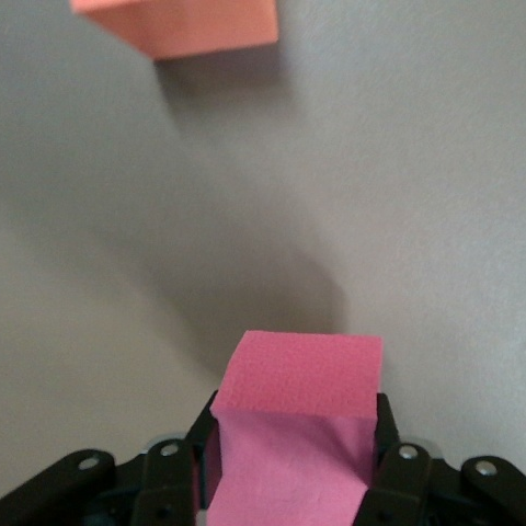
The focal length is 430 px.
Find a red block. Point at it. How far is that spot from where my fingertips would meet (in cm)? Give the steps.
Where the fingertips would meet: at (299, 428), depth ≈ 16.4 cm
Red block: at (296, 422), depth ≈ 12.8 cm
Ahead = object depth - fingertip depth = 12.8 - 16.4 = -3.6 cm
Right of the fingertips ≈ 0.1 cm
Down from the fingertips ≈ -1.5 cm
Straight-line distance = √(ahead² + right² + down²) = √((-3.6)² + 0.1² + (-1.5)²) = 3.9 cm
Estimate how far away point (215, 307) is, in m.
0.221
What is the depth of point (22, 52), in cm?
20.2
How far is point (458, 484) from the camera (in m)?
0.109
